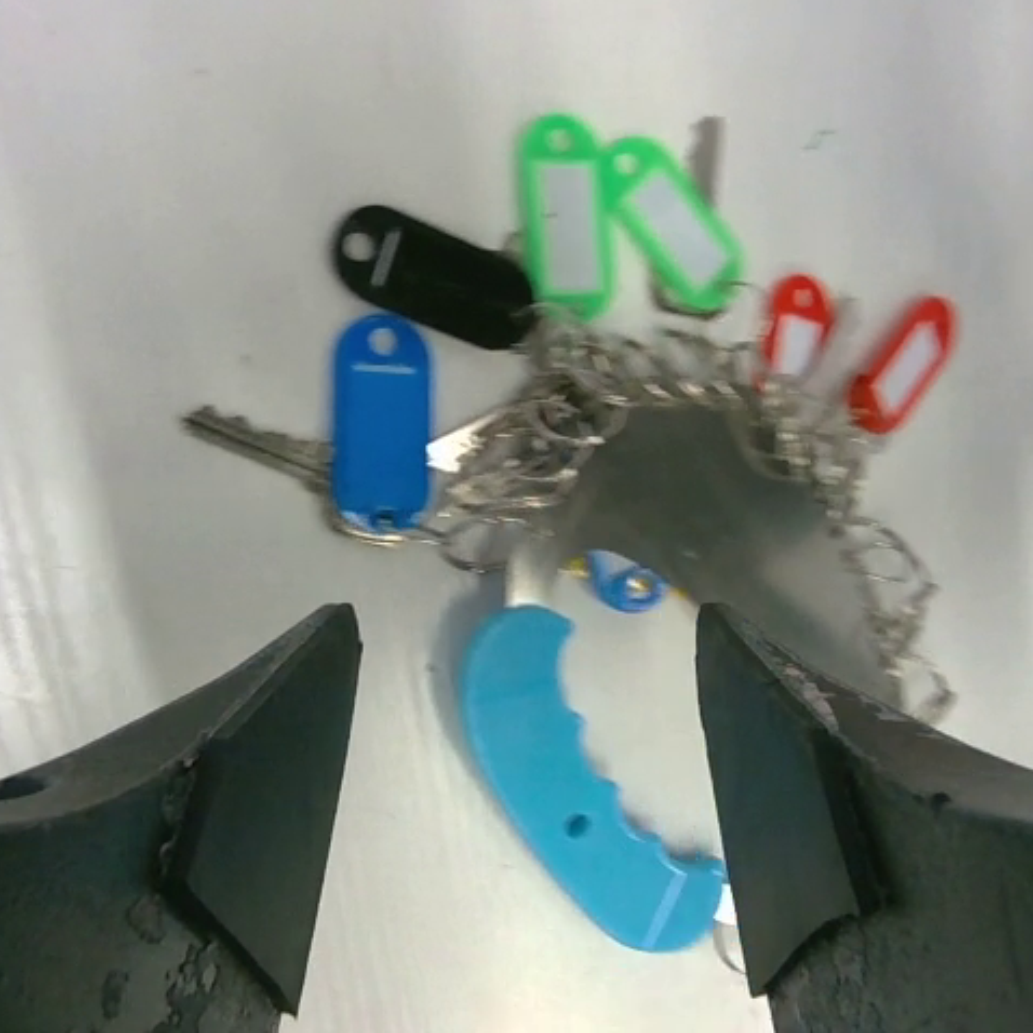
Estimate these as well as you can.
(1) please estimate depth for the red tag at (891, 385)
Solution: Approximately 24.8 cm.
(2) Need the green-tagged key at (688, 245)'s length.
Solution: Approximately 4.9 cm.
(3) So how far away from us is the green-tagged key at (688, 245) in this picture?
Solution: Approximately 21.7 cm.
